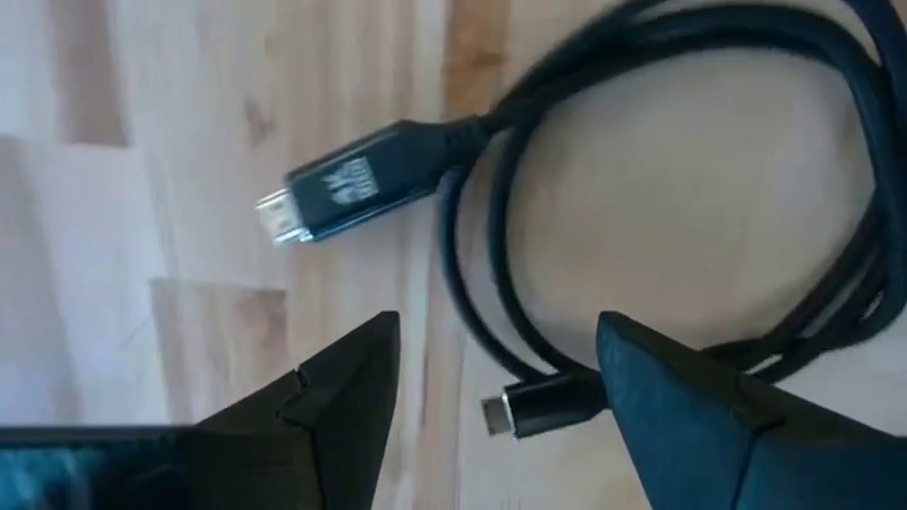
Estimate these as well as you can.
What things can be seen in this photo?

A black cable with a connector at each end, a wooden surface and the dark gripper fingers are in view.

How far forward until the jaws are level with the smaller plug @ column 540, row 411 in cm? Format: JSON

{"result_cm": 1.7}

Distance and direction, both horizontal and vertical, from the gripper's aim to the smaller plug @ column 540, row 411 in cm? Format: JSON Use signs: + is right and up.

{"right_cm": 1.5, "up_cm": -3.4}

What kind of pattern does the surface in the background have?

Wood grain in planks

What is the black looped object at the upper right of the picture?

A coiled cable

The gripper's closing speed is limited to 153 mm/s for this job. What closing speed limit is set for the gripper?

153 mm/s

